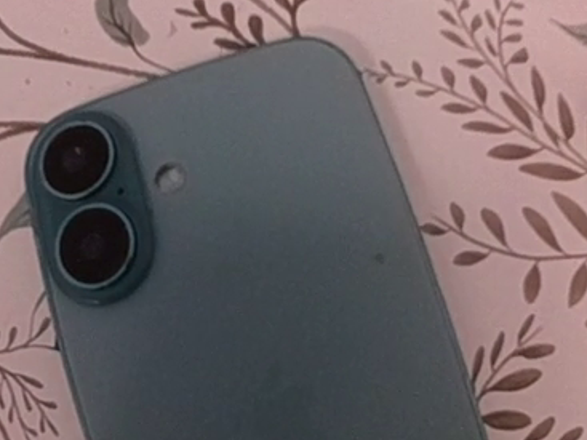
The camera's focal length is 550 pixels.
Find the distance between the spot at pixel 82,252 and the camera. In cm, please. Reply in plain English. -> Seen from the camera, the spot at pixel 82,252 lies at a depth of 9.7 centimetres.
In this picture, how far from the camera is the spot at pixel 146,130 in cm? Reply in plain English. -> The spot at pixel 146,130 appears at a camera distance of 10.6 centimetres.
Depth estimate for the spot at pixel 493,138, please. In cm, please. Reply in plain English. -> The distance from the camera to the spot at pixel 493,138 comes out to 11.0 centimetres.
Is the spot at pixel 101,130 nearer than 20 centimetres to the camera or not? -> Yes.
please estimate depth for the spot at pixel 170,173
In cm, please. Reply in plain English. -> From the viewpoint of this photo, the spot at pixel 170,173 is 10.5 centimetres away.
